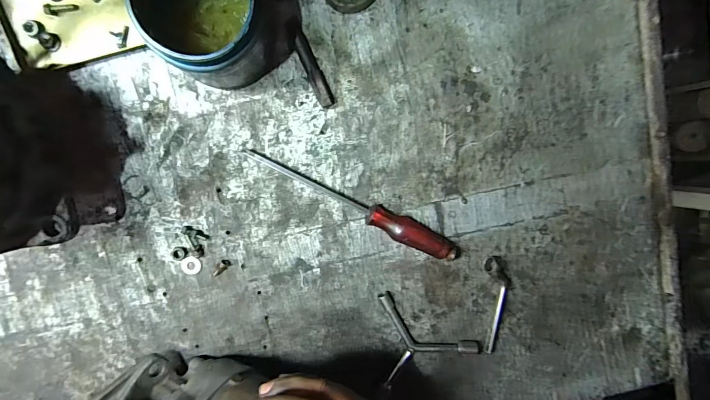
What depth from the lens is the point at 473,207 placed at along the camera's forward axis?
15.88 inches

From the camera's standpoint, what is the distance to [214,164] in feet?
1.214

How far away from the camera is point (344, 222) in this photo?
391 mm

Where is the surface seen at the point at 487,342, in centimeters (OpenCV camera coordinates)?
(14.8, 16.0, 42.1)

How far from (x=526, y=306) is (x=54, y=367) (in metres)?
0.507

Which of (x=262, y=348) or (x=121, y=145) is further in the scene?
(x=262, y=348)

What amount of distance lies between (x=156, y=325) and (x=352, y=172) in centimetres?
25.8

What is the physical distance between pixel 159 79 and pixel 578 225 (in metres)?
0.460

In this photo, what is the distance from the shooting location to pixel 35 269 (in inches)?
14.36

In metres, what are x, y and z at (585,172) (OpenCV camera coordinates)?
(0.249, -0.030, 0.410)

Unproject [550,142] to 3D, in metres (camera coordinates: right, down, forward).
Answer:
(0.208, -0.061, 0.402)

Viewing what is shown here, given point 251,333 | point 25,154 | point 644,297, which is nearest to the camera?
point 25,154

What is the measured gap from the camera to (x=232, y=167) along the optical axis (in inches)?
14.64

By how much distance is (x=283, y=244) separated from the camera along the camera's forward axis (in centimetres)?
38.7

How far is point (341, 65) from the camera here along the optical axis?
1.213 feet

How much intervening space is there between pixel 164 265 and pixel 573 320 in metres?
0.455

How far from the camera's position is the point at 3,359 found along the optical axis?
1.224ft

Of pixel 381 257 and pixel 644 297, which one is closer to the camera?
pixel 381 257

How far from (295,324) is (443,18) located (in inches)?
13.73

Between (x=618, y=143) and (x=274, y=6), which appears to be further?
(x=618, y=143)

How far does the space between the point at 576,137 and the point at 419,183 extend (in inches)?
6.96

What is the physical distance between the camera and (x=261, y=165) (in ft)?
1.226

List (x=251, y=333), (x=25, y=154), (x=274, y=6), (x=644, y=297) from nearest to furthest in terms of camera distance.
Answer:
1. (x=25, y=154)
2. (x=274, y=6)
3. (x=251, y=333)
4. (x=644, y=297)
